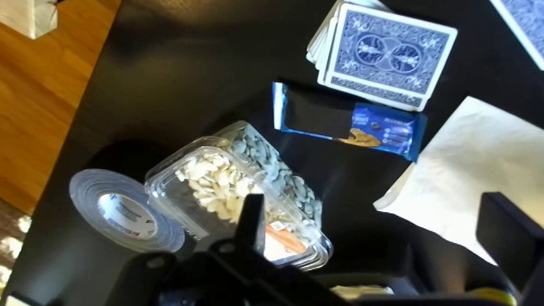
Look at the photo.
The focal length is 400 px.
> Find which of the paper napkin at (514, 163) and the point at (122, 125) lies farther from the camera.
The point at (122, 125).
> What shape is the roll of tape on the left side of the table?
Round
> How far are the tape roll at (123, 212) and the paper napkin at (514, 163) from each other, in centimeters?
45.4 cm.
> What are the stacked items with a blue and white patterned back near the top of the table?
Playing cards
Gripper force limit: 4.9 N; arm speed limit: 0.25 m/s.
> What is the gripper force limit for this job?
The gripper force limit is 4.9 N.
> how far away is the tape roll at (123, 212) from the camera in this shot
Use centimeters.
52.8 cm.
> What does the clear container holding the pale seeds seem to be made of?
Plastic
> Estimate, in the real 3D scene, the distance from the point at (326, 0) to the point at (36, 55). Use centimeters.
175.4 cm.
